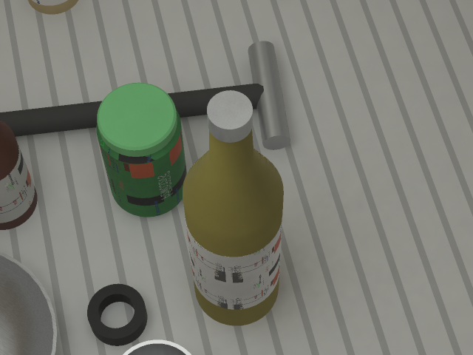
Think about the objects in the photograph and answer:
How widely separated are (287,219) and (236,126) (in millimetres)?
314

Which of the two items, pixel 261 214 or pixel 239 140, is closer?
pixel 239 140

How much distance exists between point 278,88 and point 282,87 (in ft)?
0.092

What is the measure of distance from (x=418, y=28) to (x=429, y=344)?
0.340 metres

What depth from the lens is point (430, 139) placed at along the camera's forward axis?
102.5 centimetres

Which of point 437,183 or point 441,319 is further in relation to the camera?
point 437,183

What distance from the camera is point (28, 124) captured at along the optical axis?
3.327 feet

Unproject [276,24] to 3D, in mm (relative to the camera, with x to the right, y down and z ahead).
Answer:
(42, -158, 1093)

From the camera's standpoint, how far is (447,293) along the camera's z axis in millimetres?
950

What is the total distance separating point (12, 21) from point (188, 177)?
0.405 metres

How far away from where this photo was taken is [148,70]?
106.8 centimetres

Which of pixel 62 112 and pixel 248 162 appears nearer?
pixel 248 162

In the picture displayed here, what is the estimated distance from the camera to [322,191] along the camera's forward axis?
1000mm

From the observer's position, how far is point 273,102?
3.336 feet

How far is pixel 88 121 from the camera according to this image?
1018mm

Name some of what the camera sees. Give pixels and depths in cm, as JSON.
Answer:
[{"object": "bottle", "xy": [233, 217], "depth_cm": 76.3}]

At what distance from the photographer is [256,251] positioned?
0.806 meters

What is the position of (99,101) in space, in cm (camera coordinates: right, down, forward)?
(-13.3, -7.3, 102.5)
